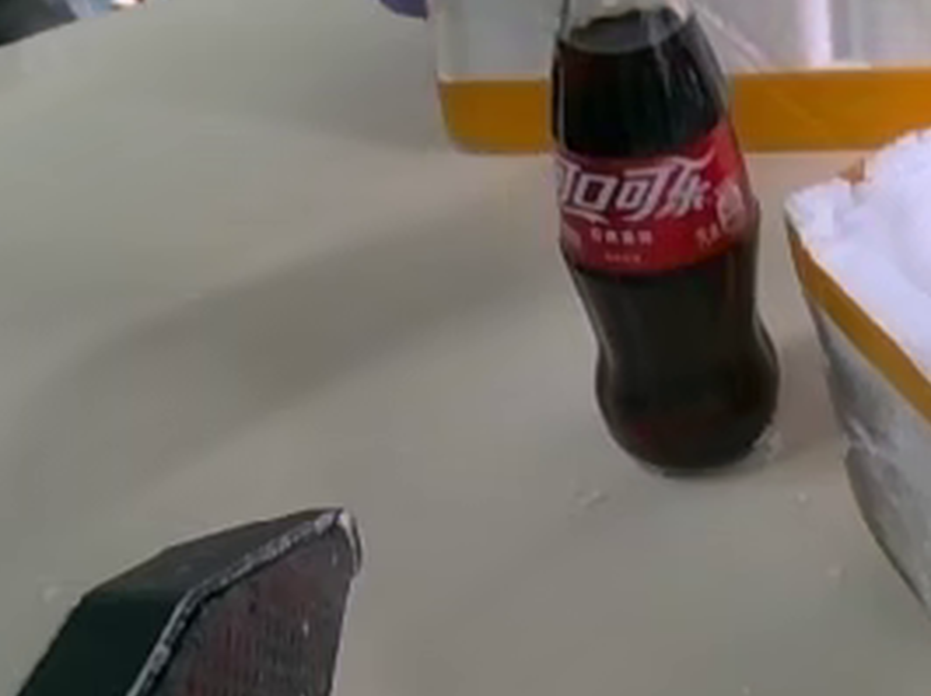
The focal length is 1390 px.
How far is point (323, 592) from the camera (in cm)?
9.5
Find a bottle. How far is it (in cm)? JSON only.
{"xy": [656, 187], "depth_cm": 34.4}
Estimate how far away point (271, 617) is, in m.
0.085
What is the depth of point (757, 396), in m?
0.405
